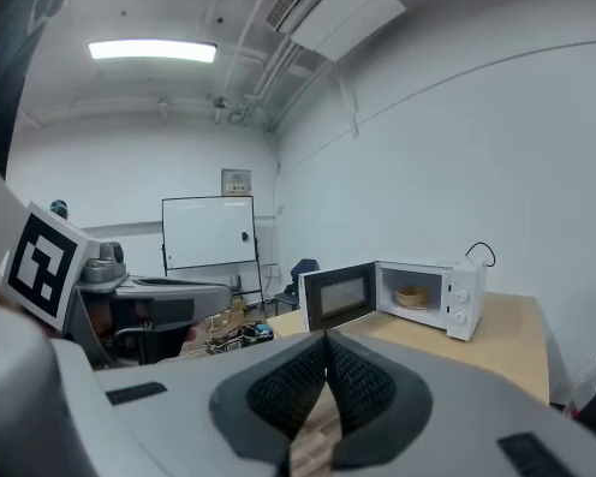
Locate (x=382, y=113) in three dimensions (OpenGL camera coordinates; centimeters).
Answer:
(63.0, 99.6, -116.1)

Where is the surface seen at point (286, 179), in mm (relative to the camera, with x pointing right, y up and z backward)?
(-174, 830, -2527)

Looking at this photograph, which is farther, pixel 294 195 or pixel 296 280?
pixel 294 195

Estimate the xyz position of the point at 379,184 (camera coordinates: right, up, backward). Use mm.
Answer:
(612, 422, -1270)

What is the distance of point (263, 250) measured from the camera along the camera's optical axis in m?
2.724

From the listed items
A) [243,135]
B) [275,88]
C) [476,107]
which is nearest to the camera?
[476,107]

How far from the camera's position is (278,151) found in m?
2.734

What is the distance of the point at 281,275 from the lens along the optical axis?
286.2 centimetres

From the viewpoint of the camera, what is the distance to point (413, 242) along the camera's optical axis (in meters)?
1.058

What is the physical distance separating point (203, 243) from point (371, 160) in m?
2.020

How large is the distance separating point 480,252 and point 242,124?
10.561 ft

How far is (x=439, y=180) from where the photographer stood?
875mm

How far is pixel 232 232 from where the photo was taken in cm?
223.3

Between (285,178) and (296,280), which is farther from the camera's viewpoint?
(285,178)

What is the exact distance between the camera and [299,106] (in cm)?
214.1

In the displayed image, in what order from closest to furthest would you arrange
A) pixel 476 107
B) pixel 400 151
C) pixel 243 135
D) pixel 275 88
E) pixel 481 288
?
pixel 481 288 → pixel 476 107 → pixel 400 151 → pixel 275 88 → pixel 243 135

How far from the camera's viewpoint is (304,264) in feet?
7.004

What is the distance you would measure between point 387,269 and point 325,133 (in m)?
1.636

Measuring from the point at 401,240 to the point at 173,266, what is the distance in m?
2.390

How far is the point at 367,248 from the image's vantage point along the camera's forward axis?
4.638 ft

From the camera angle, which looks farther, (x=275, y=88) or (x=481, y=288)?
(x=275, y=88)

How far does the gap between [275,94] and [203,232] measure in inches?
80.61

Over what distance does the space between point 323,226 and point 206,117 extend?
239.6cm
